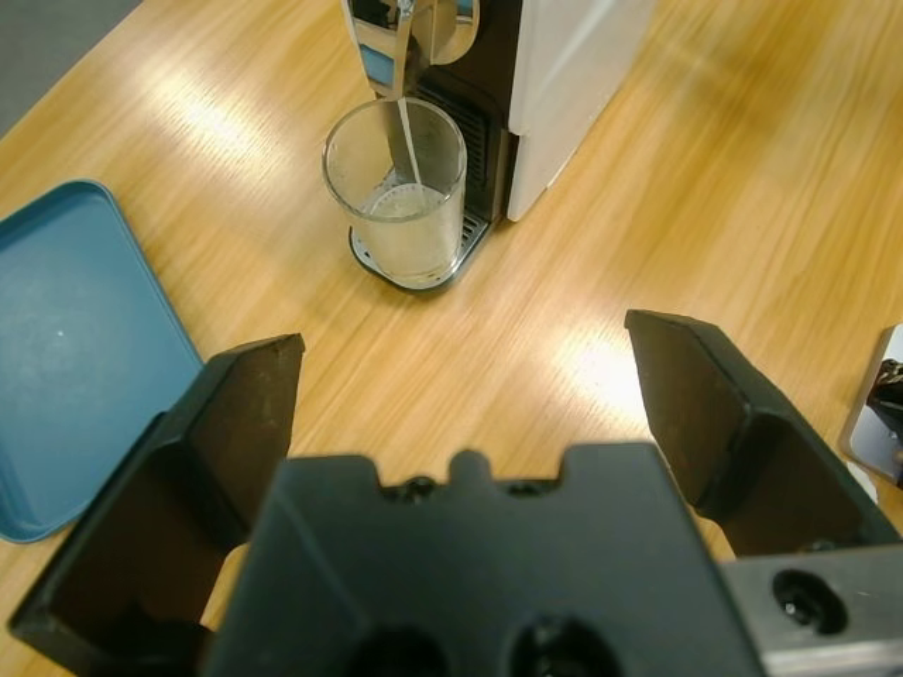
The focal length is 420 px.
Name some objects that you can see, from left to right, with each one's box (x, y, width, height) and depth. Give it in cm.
1. blue tray: [0, 181, 200, 361], 30.0 cm
2. white coffee machine: [343, 0, 313, 254], 18.2 cm

